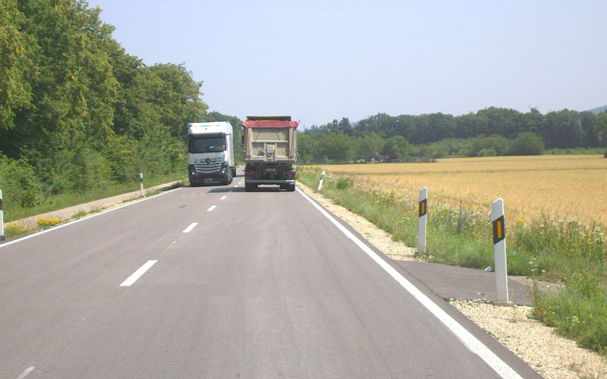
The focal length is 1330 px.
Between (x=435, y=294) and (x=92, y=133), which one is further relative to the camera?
(x=92, y=133)

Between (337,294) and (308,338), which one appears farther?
(337,294)

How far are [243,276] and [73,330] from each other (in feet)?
18.7

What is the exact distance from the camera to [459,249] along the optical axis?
21016 mm

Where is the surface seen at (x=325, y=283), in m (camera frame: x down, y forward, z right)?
(1.16, 16.52, 0.28)

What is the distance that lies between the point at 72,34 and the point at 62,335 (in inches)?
2052

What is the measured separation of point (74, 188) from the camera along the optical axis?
2574 inches

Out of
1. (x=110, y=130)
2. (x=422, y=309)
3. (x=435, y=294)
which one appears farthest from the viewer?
(x=110, y=130)

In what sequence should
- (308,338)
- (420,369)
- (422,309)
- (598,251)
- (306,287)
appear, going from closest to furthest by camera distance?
1. (420,369)
2. (308,338)
3. (422,309)
4. (306,287)
5. (598,251)

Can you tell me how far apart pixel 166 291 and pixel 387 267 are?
4.59 metres

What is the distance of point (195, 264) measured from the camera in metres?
19.2

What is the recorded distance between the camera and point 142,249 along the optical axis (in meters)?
22.3

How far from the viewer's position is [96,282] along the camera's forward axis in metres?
16.5

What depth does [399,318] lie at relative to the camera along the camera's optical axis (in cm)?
1279

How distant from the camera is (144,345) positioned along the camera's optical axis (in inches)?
423

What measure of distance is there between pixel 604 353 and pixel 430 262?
8.47 metres

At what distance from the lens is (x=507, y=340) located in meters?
11.6

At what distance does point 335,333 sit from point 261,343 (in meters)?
1.02

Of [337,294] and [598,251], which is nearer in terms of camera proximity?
[337,294]

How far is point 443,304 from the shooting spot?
1401 cm

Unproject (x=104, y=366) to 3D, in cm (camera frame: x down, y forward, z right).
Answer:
(129, 972, -146)

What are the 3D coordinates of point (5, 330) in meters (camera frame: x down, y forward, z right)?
(1.25, 11.78, -2.65)

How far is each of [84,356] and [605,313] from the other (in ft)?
16.1
